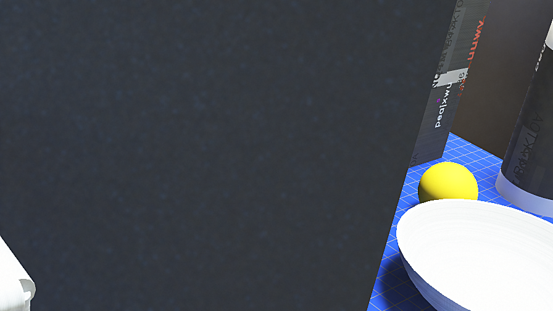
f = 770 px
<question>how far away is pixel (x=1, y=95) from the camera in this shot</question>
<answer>~29.0 cm</answer>
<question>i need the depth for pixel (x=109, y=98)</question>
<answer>~27.8 cm</answer>
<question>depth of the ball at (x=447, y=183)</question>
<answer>~53.9 cm</answer>
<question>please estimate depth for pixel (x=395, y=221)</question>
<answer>~55.0 cm</answer>
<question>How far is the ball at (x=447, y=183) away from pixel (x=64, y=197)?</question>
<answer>~31.2 cm</answer>
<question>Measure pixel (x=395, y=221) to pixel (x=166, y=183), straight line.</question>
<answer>~29.4 cm</answer>
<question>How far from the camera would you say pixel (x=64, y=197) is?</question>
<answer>~30.1 cm</answer>
